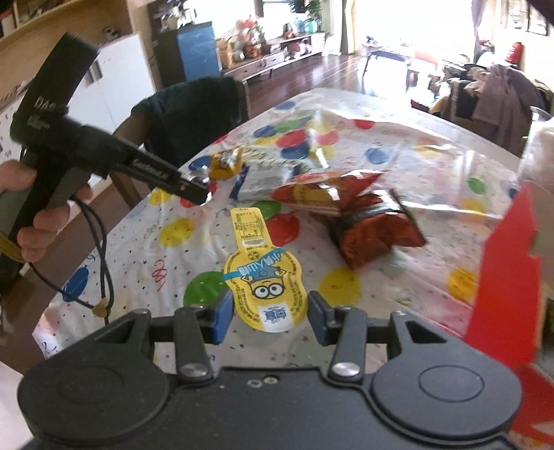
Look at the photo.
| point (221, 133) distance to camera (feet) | 2.2 |
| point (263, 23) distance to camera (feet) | 8.2 |
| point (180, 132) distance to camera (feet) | 1.9 |
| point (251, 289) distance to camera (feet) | 0.5 |
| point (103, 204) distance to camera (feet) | 5.0 |
